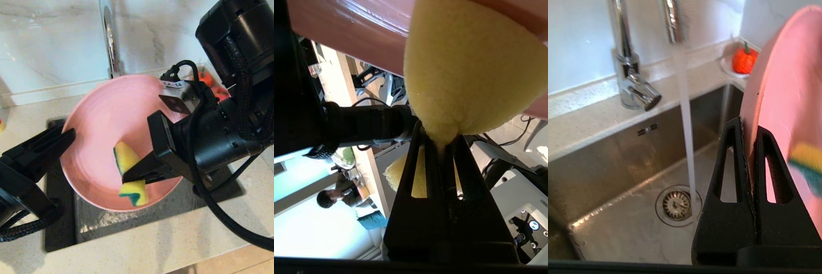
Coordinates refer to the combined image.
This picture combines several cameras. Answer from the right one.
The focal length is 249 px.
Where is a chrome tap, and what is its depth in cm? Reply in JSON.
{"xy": [628, 57], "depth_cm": 45.9}
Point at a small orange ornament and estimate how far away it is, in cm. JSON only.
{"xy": [744, 61], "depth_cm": 65.3}
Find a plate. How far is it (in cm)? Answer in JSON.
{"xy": [805, 102], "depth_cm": 21.5}
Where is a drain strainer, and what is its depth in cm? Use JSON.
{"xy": [677, 206], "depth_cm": 67.1}
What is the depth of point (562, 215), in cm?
55.9
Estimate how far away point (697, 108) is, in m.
0.650
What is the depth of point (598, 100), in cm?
54.3
